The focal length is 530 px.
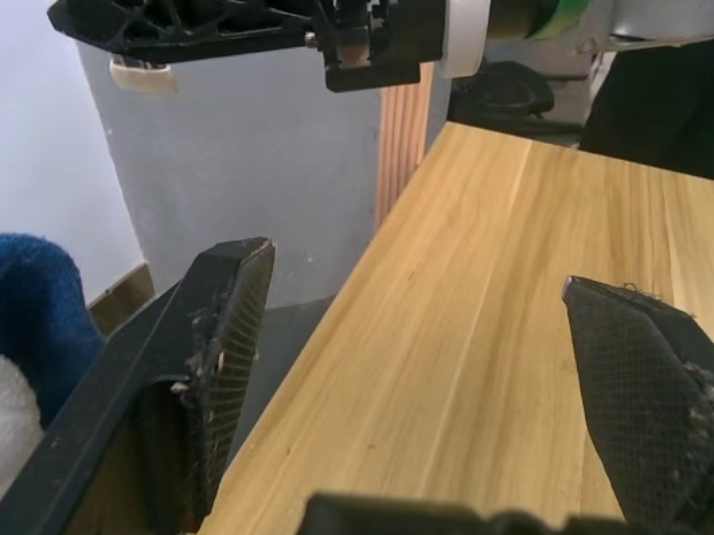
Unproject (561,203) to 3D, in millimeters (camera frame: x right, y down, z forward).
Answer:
(199, -62, 499)

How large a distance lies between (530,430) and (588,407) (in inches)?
9.73

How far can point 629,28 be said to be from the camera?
150mm

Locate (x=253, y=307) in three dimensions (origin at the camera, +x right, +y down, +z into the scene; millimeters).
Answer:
(-16, 6, 84)

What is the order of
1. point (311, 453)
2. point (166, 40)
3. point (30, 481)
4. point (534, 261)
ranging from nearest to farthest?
point (30, 481)
point (166, 40)
point (311, 453)
point (534, 261)

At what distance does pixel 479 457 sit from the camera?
0.310 meters

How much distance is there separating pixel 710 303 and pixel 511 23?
0.369 meters

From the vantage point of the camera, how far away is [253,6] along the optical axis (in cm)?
12.6

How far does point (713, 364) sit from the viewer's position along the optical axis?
0.065 meters

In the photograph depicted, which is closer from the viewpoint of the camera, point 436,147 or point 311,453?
point 311,453

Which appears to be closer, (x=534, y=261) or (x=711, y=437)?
(x=711, y=437)

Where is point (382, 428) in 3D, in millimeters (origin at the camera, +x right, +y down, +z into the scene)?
(16, 100, 331)

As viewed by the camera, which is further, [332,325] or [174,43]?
[332,325]

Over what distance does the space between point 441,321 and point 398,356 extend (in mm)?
46

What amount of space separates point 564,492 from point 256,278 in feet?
0.880

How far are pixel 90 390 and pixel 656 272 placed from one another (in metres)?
0.464

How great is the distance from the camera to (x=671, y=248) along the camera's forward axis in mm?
452

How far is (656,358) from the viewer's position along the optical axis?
0.070 meters

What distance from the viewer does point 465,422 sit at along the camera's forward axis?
328mm

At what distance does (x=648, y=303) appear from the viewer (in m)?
0.079

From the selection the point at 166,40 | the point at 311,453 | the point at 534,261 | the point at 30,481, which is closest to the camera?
the point at 30,481

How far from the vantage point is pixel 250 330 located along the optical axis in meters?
0.082

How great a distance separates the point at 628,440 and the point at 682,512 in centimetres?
1.3
